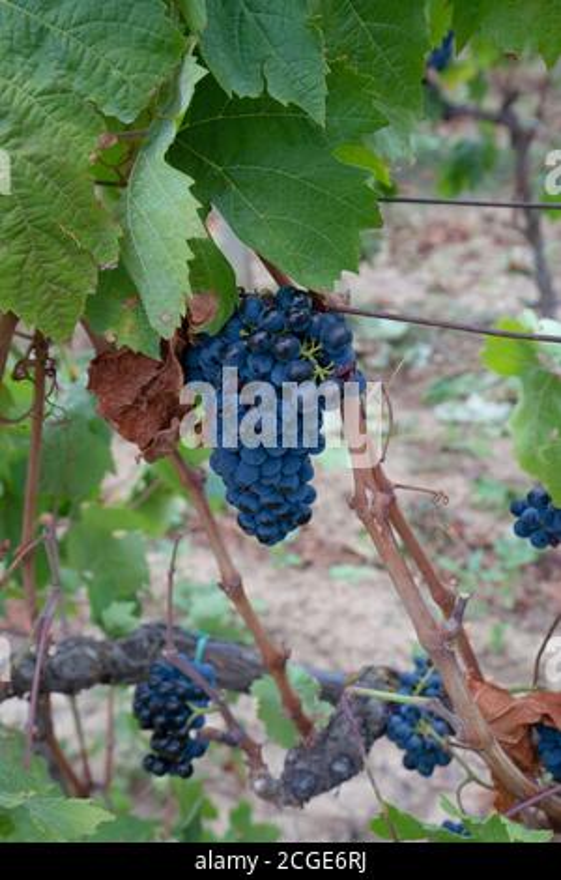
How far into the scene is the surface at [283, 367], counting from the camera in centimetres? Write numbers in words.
one hundred twelve centimetres
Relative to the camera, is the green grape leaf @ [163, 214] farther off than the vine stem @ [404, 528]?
no
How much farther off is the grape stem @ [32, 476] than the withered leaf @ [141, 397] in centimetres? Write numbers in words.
twenty-five centimetres
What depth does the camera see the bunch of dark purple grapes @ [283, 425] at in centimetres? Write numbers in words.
one hundred thirteen centimetres
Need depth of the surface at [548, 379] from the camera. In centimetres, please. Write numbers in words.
one hundred forty centimetres
